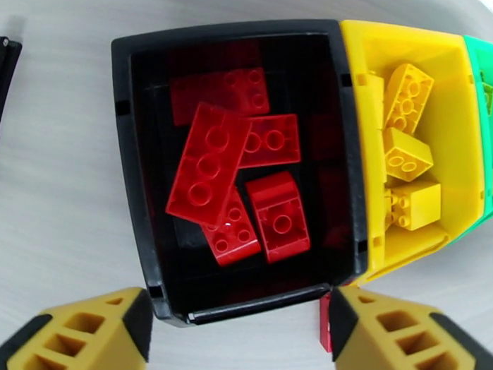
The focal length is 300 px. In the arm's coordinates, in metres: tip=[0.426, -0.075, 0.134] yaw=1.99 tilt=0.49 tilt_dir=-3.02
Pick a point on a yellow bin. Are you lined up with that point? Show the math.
Yellow bin: at (458, 132)
Going straight down, the gripper lands at: (208, 237)
Offset right in the picture ≈ 0.185 m
Offset up in the picture ≈ 0.073 m
Picture right, in the arm's axes = (cos(yaw), sin(yaw)) = (cos(1.99), sin(1.99)) = (-0.407, 0.913)
Picture up, in the arm's axes = (-sin(yaw), cos(yaw)) = (-0.913, -0.407)
Move = offset right · picture right + offset up · picture up = 0.185 · (-0.407, 0.913) + 0.073 · (-0.913, -0.407) = (-0.142, 0.139) m
New position = tip + move = (0.426, -0.075) + (-0.142, 0.139) = (0.284, 0.064) m
Length of the move = √((-0.142)² + 0.139²) = 0.199 m
Lined up (within 0.02 m)? 0.199 ≥ 0.02, so no
